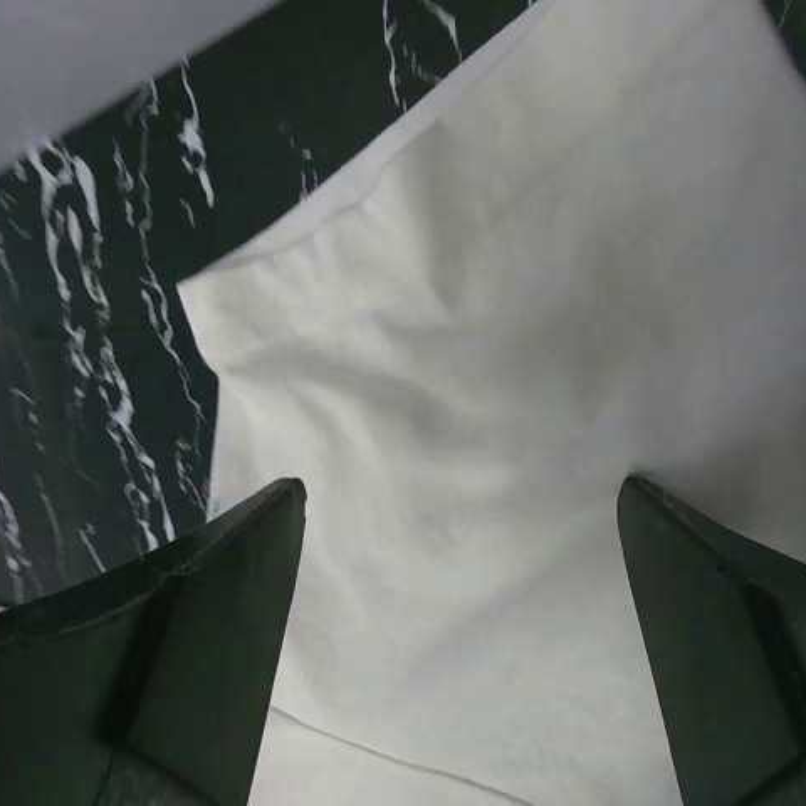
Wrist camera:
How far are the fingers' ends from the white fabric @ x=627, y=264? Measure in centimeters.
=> approx 6 cm
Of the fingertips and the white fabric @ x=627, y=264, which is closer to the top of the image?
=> the white fabric @ x=627, y=264
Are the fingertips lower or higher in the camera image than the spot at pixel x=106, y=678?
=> higher
